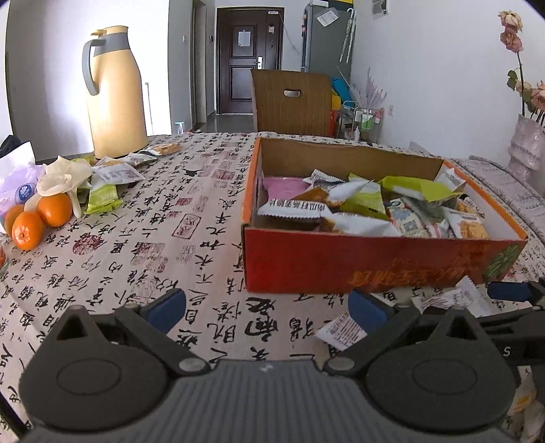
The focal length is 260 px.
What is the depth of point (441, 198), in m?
0.230
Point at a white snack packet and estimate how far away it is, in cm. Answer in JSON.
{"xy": [275, 208], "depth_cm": 22.1}
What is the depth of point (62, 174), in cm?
28.9
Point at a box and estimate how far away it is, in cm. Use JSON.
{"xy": [284, 260], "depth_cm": 18.8}
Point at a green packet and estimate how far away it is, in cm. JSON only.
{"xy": [422, 189], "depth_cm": 25.1}
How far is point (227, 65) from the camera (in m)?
3.886
